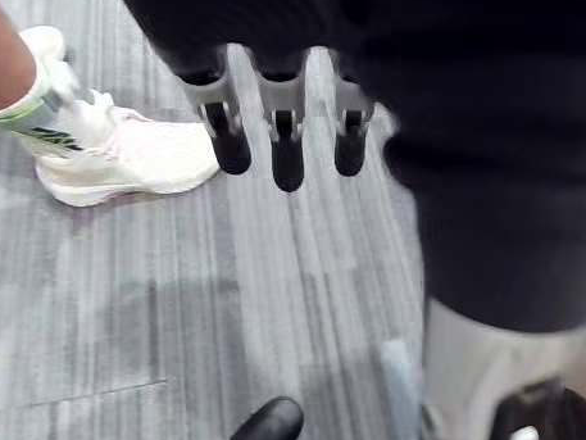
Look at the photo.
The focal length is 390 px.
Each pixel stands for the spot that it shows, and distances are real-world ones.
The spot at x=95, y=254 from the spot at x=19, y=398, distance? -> 20.8 cm
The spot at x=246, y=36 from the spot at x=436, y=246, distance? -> 5.7 cm
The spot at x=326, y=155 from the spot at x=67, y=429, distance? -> 56.5 cm
